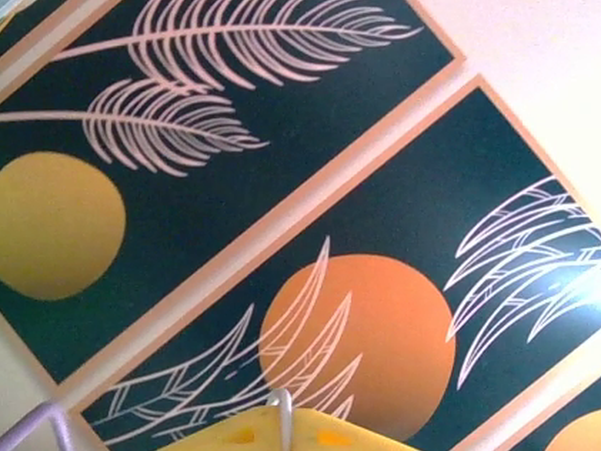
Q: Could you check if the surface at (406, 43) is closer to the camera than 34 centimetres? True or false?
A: False.
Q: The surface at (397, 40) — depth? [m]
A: About 0.665 metres.
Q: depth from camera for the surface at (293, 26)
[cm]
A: About 66.4 centimetres.
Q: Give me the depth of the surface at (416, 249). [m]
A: About 0.663 metres.
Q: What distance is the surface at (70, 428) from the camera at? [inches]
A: About 25.9 inches.
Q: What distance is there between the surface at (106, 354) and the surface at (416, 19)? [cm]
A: About 53.8 centimetres.
